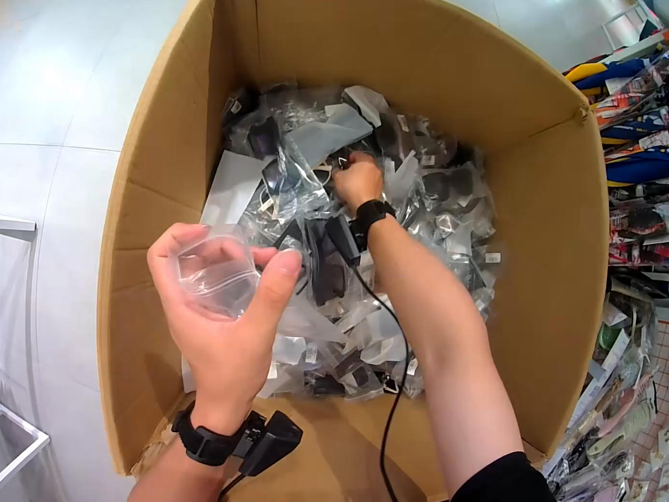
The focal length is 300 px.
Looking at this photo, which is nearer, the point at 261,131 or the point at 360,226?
the point at 360,226

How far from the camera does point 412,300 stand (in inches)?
11.65

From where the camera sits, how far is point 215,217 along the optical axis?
1.509ft

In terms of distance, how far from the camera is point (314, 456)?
354 mm

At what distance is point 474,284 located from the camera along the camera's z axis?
58.9 cm

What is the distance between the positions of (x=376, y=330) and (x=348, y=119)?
0.377 meters

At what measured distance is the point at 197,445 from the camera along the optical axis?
16.7cm

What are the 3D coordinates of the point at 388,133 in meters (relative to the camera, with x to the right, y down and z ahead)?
(0.103, -0.218, 0.520)

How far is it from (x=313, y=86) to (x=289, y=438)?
540mm

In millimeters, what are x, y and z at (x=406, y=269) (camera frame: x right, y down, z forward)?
(77, 20, 312)

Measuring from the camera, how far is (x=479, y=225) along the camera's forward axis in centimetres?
61.4

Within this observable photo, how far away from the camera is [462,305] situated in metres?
0.261

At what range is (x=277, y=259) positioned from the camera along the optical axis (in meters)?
0.170

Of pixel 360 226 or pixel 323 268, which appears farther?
pixel 323 268

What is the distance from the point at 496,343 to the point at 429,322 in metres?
0.410

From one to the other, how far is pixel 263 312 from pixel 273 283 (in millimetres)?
18

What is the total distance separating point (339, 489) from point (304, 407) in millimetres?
223

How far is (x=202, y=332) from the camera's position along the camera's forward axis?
0.167 meters

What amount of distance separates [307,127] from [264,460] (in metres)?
0.465

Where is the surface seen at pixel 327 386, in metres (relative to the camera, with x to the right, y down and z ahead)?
(-0.012, 0.299, 0.612)
